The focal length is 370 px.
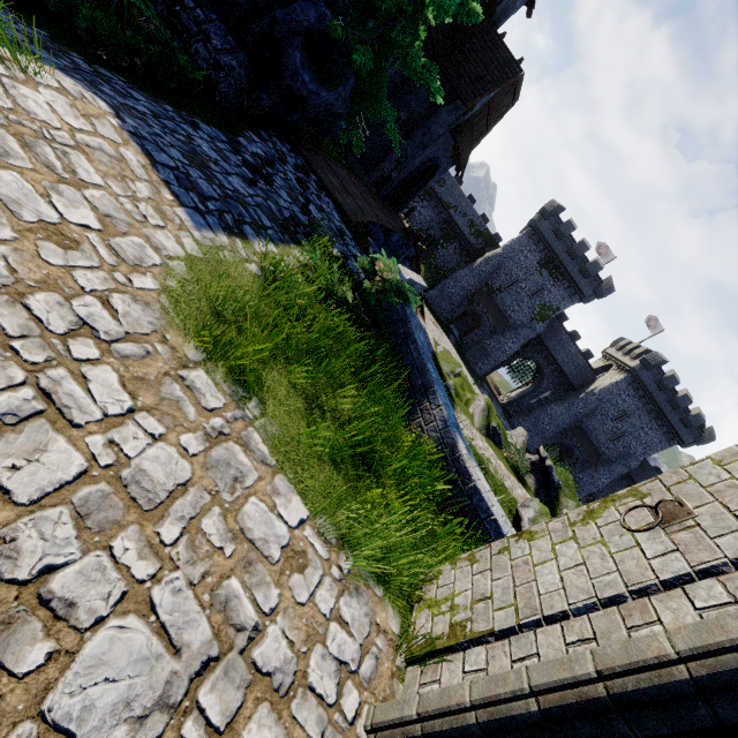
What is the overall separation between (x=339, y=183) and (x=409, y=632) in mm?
13034

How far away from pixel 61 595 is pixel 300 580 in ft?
4.56

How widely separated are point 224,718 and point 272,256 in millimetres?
4419

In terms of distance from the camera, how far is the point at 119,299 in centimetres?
265

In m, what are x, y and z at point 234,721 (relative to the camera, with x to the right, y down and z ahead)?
(-0.66, 1.72, 1.80)

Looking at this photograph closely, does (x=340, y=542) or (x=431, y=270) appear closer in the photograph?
(x=340, y=542)

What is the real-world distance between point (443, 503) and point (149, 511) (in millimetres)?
3831

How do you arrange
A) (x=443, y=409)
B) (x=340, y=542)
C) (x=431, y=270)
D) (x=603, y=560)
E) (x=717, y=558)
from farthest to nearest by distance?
(x=431, y=270) > (x=443, y=409) > (x=340, y=542) > (x=603, y=560) > (x=717, y=558)

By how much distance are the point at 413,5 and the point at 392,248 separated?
7.67 meters

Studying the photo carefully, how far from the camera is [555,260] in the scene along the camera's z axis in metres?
40.5

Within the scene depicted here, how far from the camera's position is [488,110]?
1947 centimetres

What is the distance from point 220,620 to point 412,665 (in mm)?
1678

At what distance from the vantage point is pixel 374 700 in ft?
8.20

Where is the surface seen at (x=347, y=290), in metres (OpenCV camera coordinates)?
(-0.34, -1.25, 5.83)

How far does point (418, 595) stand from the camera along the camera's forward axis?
3.46 metres

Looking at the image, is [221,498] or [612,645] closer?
[612,645]

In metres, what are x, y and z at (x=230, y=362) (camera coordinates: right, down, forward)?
(-1.20, -0.05, 3.18)

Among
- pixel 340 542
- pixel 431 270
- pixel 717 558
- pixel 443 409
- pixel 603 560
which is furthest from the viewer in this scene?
pixel 431 270

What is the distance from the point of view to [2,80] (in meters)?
2.93

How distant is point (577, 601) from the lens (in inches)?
95.5

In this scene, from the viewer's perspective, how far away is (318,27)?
27.4 feet

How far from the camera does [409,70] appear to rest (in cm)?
1038

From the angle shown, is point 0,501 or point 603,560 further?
point 603,560
